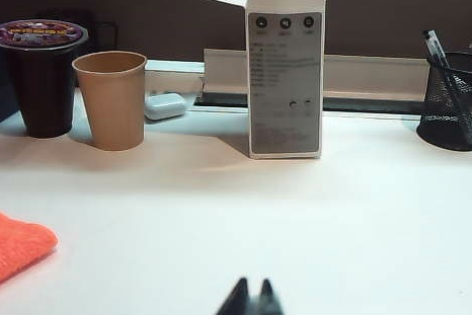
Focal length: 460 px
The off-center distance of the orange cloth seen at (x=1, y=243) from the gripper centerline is 21.1 cm left.
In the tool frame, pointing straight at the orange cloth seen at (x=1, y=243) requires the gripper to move down.
